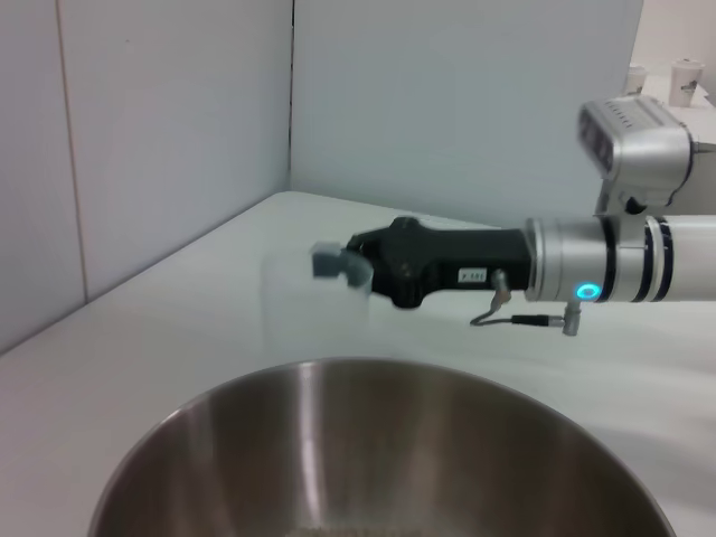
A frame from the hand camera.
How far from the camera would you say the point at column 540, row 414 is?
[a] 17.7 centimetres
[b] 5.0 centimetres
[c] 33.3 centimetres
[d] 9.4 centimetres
[c]
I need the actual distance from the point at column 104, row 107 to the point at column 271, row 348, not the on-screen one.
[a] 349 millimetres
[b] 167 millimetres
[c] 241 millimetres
[c]
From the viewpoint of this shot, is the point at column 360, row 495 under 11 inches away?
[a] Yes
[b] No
[b]
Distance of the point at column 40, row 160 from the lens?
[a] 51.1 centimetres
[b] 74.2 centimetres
[a]
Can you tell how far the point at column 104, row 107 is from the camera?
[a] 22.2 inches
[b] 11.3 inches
[a]
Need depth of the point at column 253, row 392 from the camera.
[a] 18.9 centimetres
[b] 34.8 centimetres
[b]
